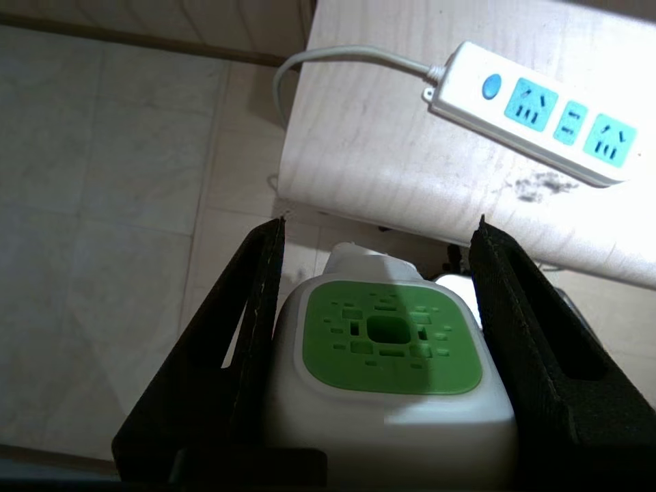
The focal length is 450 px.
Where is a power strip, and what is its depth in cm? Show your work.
Location: (536, 115)
Endpoints: (442, 73), (635, 160)
Apparent size = sqrt((635 - 442)**2 + (160 - 73)**2) = 212 px
Real size ~ 16.6 cm
Distance = focal length * real size / apparent size = 450 * 16.6 / 212 = 35.2 cm
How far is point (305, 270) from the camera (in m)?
1.120
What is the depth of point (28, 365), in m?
1.143
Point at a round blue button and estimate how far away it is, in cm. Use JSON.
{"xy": [493, 80], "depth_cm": 34.2}
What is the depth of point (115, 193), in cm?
110.0
